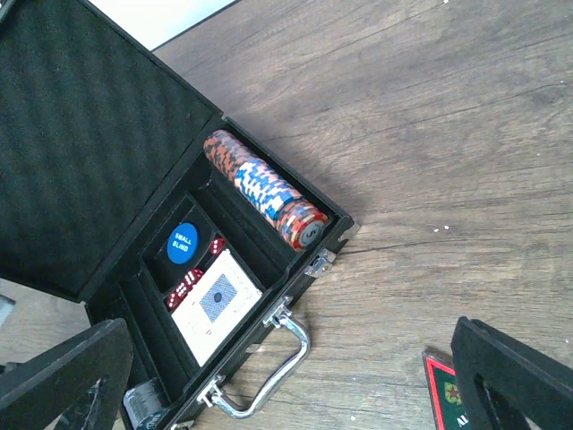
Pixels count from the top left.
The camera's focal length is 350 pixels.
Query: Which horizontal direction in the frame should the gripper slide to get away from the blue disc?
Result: right
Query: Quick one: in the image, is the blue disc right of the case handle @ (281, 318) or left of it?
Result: left
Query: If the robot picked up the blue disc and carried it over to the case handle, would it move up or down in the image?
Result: down
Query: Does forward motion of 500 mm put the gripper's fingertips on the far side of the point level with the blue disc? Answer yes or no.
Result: yes
